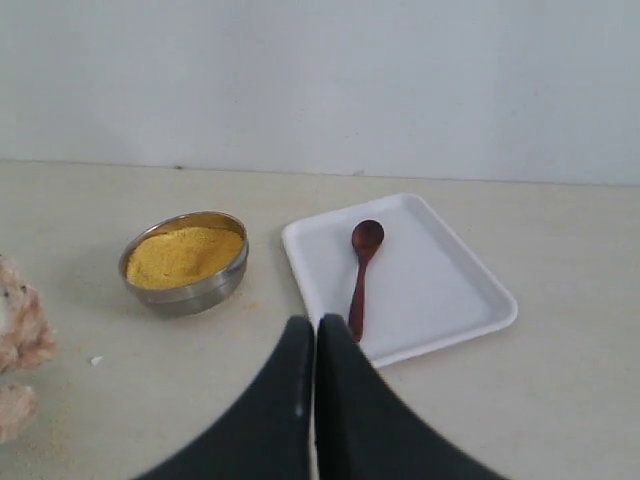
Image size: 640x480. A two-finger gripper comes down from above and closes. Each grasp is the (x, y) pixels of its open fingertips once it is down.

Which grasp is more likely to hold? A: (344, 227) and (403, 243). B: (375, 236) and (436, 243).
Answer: A

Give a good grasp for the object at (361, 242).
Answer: [[339, 245], [396, 242]]

